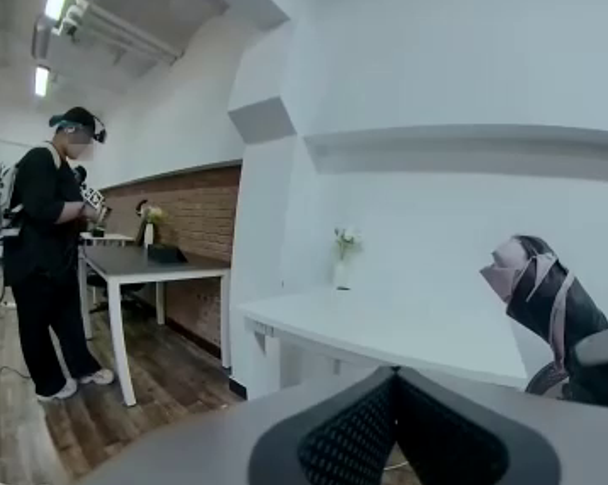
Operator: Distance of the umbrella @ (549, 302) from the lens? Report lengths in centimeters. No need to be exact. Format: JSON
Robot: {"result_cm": 15}
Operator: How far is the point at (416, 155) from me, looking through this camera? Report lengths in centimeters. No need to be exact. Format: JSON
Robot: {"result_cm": 104}
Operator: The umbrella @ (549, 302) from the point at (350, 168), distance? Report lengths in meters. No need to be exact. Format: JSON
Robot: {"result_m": 1.19}
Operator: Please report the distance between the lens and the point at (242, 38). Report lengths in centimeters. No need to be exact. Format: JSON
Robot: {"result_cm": 186}
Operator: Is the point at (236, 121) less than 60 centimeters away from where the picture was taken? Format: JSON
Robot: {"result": false}
